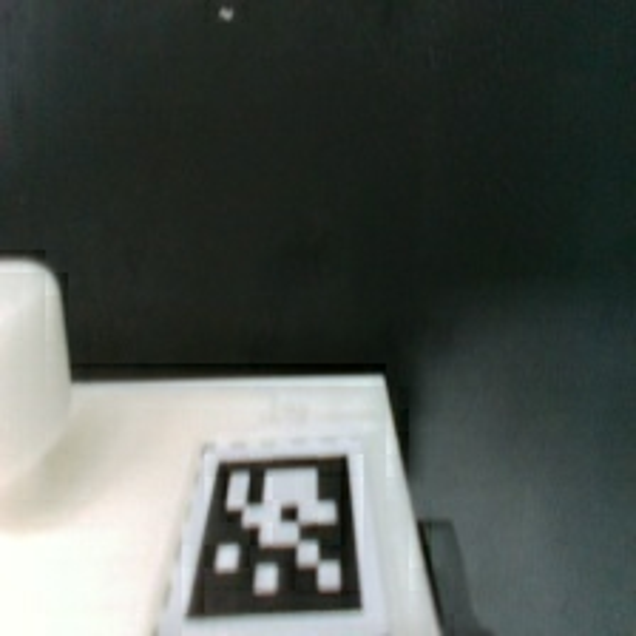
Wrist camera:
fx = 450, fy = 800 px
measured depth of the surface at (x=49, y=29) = 8.2 centimetres
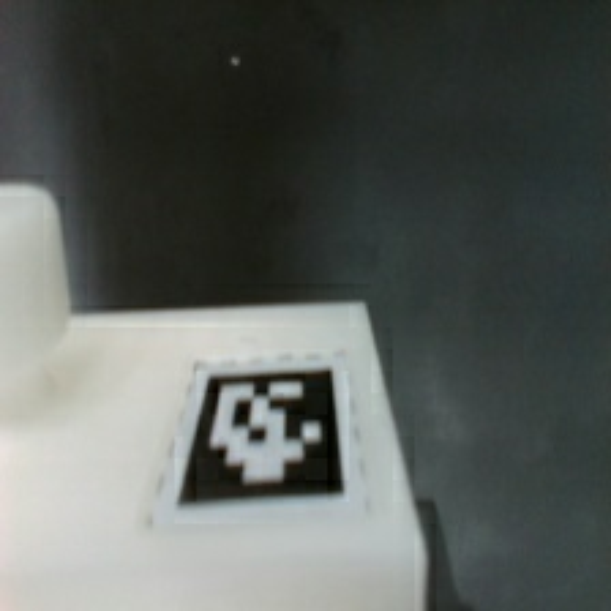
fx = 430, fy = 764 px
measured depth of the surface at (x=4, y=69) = 12.2 centimetres
